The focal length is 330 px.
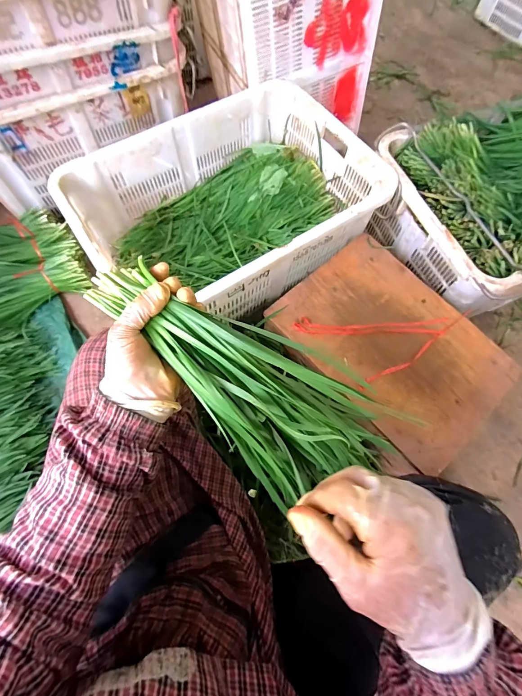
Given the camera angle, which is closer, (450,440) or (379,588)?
(379,588)

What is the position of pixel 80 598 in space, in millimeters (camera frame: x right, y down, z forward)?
(-150, 208, 276)

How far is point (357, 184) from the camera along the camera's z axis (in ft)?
2.759

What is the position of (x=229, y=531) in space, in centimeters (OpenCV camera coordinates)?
(-4.4, 25.8, 46.5)

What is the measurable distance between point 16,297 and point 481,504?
3.678ft

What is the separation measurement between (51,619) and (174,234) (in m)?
0.801

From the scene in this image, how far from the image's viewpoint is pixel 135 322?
0.305m

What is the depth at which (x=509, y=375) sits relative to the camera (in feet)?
2.192

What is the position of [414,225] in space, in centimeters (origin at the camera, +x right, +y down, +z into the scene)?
(36.0, -28.7, 77.6)

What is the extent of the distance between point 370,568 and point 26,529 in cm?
27.6

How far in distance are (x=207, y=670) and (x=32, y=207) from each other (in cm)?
116.6

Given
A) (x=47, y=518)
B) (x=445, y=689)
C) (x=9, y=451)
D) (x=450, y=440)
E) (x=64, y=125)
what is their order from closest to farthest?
(x=445, y=689)
(x=47, y=518)
(x=450, y=440)
(x=9, y=451)
(x=64, y=125)

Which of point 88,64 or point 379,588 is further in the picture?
point 88,64

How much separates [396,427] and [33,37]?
1.094 metres

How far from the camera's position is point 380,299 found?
2.359 ft

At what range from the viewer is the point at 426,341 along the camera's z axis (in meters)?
0.684

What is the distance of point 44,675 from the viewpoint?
0.834ft

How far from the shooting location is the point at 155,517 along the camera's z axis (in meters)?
0.443

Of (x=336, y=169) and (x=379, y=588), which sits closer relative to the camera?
(x=379, y=588)

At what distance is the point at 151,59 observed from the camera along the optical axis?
2.771ft

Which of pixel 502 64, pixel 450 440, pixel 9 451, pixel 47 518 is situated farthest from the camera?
pixel 502 64

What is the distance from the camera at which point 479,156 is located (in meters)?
0.782

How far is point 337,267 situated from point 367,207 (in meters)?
0.139
